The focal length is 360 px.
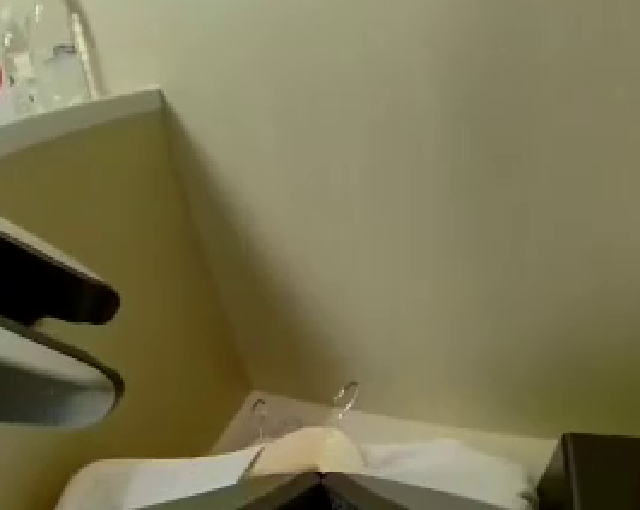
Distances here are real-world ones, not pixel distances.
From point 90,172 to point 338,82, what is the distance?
0.293 m

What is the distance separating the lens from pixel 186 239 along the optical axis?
533 mm

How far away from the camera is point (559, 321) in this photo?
384mm

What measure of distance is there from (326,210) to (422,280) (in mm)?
146

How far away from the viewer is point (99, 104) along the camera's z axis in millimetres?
376

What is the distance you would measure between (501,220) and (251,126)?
0.307 metres

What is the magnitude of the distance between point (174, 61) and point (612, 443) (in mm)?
649

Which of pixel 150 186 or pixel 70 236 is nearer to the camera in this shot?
pixel 70 236

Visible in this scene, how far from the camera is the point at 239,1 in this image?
0.363m

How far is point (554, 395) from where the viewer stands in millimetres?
428

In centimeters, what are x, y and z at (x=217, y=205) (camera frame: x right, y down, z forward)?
(-14.4, -7.0, 50.4)

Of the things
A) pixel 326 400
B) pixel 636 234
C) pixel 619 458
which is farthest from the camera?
pixel 326 400

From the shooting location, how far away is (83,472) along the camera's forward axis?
0.341 metres

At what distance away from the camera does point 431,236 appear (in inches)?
15.99

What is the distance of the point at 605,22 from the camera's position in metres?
0.247

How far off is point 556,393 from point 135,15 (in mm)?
760

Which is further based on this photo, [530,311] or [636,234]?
[530,311]

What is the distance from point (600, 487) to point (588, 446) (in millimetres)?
43

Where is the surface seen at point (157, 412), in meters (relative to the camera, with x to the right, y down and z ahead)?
(-0.240, 0.228, 0.481)

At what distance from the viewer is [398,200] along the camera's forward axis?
0.403 meters

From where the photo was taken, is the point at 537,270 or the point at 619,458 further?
the point at 537,270

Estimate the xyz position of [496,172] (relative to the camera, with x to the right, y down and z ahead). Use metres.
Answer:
(0.179, -0.087, 0.347)

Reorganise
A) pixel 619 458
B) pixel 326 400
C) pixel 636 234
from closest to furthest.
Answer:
pixel 619 458 → pixel 636 234 → pixel 326 400
